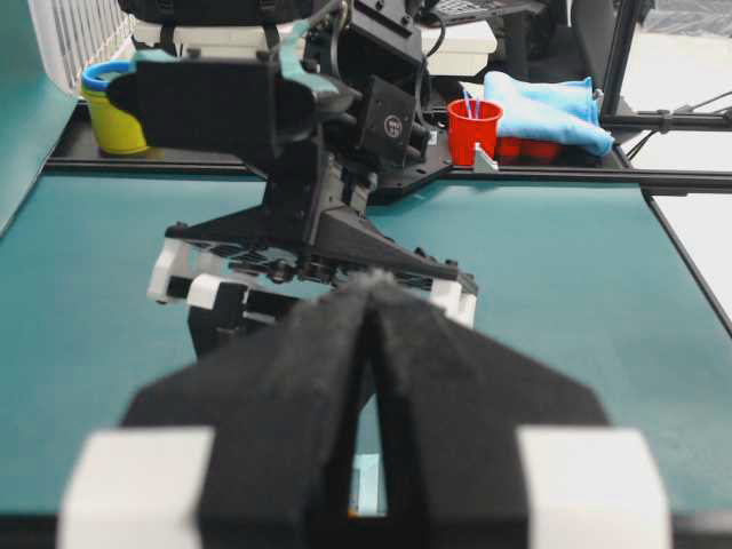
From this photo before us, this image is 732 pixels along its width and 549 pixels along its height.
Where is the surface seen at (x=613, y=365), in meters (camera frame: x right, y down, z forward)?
(0.197, 0.072, 0.549)

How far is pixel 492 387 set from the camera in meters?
0.066

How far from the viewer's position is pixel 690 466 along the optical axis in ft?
1.544

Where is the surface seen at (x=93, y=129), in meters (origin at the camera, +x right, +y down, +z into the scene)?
(-0.310, -0.167, 0.867)

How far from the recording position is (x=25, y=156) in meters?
0.736

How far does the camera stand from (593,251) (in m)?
0.677

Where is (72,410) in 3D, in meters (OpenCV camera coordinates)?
(-0.194, 0.097, 0.503)

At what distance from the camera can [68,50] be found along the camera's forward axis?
791mm

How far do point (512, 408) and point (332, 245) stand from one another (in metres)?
0.223

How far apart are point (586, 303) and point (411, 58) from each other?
33.5 centimetres

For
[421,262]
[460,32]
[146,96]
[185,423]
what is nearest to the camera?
[185,423]

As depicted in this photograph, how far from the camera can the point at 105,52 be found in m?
0.888

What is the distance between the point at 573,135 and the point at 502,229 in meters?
0.204

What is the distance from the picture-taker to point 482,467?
0.056 meters

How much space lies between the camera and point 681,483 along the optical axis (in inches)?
18.05

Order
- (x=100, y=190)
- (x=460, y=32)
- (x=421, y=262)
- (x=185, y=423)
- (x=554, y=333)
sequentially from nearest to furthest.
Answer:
1. (x=185, y=423)
2. (x=421, y=262)
3. (x=554, y=333)
4. (x=100, y=190)
5. (x=460, y=32)

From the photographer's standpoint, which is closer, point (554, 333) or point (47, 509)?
point (47, 509)

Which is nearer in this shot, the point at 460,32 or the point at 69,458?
the point at 69,458

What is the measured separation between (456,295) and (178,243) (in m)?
0.113

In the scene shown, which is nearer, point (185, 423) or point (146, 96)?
point (185, 423)

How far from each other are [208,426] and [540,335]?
53.9cm

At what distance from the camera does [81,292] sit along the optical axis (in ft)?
2.007

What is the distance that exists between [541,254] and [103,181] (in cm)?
45.7
